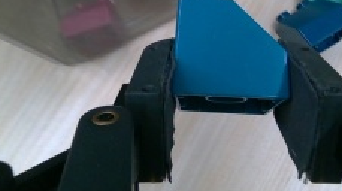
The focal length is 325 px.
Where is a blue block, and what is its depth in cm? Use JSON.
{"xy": [226, 57], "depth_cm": 9.8}
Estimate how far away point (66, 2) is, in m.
0.162
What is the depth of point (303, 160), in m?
0.081
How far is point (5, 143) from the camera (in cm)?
21.6
